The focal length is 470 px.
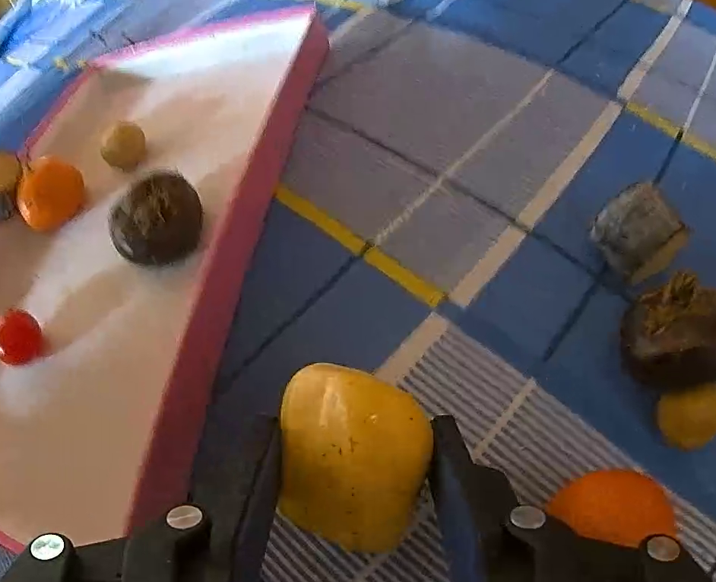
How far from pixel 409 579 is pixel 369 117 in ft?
0.651

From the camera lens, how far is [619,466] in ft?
0.405

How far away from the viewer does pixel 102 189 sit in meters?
0.234

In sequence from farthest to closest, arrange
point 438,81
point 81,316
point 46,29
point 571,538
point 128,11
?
point 46,29, point 128,11, point 438,81, point 81,316, point 571,538

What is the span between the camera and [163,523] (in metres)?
0.070

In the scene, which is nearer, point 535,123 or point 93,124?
point 535,123

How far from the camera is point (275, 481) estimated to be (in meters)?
0.095

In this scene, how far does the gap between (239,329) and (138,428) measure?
2.14 inches

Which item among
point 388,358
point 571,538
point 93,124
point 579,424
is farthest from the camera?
point 93,124

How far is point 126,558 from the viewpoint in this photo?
0.059 metres

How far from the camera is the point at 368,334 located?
16.1cm

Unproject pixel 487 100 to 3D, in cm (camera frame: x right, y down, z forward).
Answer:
(6.5, -9.6, 21.6)

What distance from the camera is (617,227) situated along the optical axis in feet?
0.469

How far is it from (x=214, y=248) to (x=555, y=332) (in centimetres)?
11.9

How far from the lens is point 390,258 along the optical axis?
176 millimetres

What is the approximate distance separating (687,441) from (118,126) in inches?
11.62

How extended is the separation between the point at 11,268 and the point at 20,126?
165 millimetres

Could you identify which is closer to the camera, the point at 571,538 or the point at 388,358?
the point at 571,538

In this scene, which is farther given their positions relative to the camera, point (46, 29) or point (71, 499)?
point (46, 29)

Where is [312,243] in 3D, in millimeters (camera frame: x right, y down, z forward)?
(-18, -19, 185)

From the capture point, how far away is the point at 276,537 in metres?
0.129

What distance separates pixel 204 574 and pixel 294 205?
158 millimetres

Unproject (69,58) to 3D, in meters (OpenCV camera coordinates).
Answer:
(-0.295, -0.242, 0.370)
